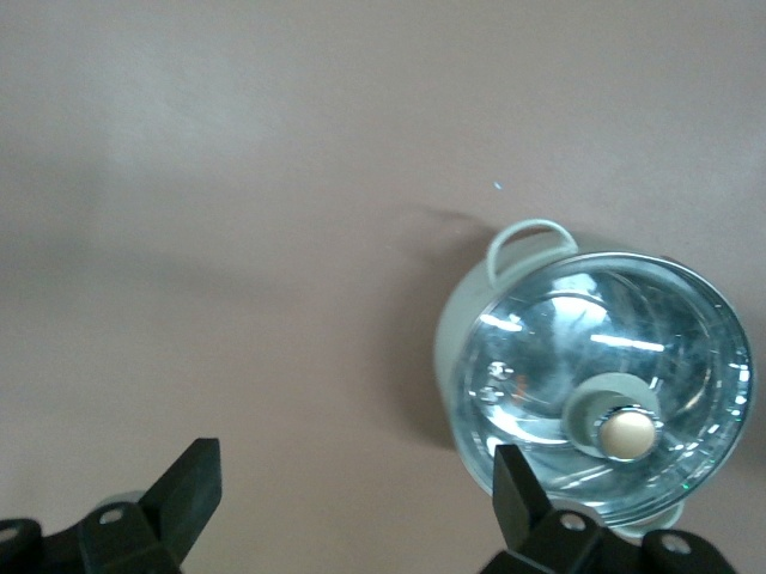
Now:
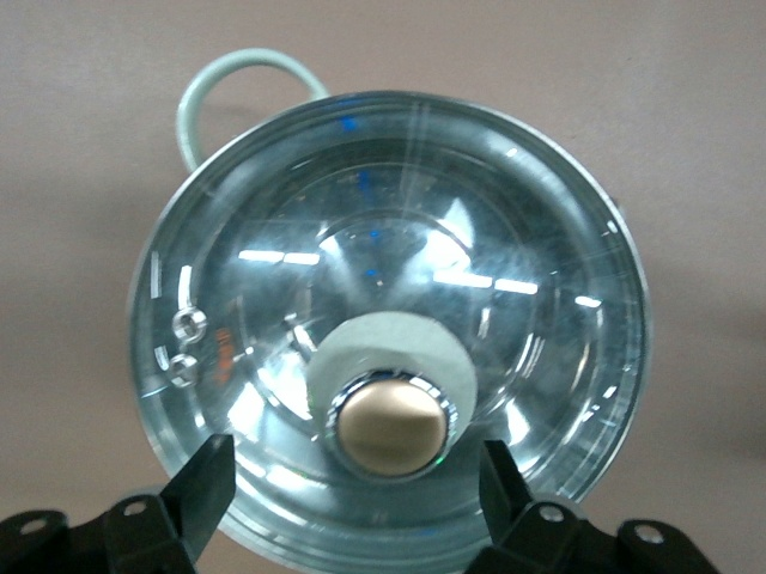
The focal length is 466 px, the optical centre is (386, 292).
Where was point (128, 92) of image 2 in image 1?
[392, 200]
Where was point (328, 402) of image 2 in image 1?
[594, 418]
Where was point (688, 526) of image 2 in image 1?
[750, 519]
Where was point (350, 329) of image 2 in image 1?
[596, 381]
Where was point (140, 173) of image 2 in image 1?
[392, 252]
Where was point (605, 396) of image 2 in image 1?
[719, 422]
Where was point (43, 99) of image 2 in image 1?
[336, 202]
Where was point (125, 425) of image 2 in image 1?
[353, 418]
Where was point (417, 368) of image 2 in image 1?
[640, 404]
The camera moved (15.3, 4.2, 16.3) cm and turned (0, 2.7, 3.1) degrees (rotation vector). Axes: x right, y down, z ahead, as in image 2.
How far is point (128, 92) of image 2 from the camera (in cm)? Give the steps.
Match in image 1: (392, 200)
Lens distortion: small
Corrected for the turn = (392, 200) rotated by (0, -2.7, -3.1) degrees = (365, 200)
Shift in x = 365 - 128 = 237 px
Pixels from centre = 365 - 386 = -21 px
Depth = (focal length * move right - pixels from centre * move ahead) / shift = (466 * 15.3 - (-21) * 16.3) / 237 = (7129.8 - (-342.3)) / 237 = 7472.1 / 237 = 31.5 cm
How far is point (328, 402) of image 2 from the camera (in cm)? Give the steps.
Match in image 1: (594, 418)
Lens distortion: small
Corrected for the turn = (594, 418) rotated by (0, -2.7, -3.1) degrees = (575, 405)
Shift in x = 575 - 328 = 247 px
Pixels from centre = 575 - 386 = 189 px
Depth = (focal length * move right - pixels from centre * move ahead) / shift = (466 * 15.3 - 189 * 16.3) / 247 = (7129.8 - 3080.7) / 247 = 4049.1 / 247 = 16.4 cm
